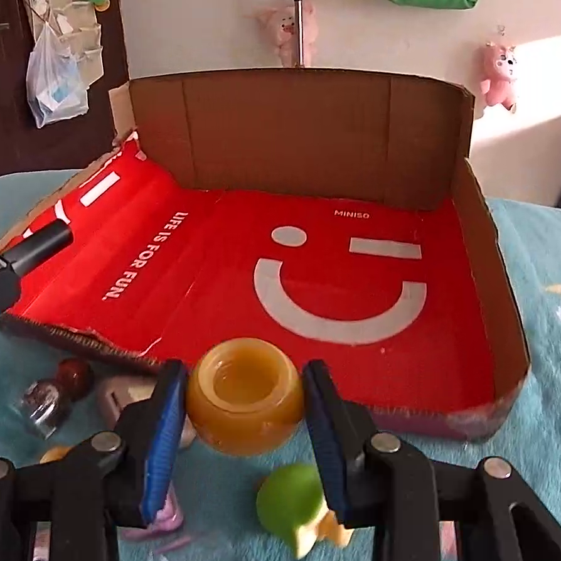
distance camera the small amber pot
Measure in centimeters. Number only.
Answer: 10.7
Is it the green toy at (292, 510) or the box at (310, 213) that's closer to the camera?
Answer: green toy
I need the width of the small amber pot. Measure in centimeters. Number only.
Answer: 3.2
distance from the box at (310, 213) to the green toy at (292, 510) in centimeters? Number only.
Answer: 29.2
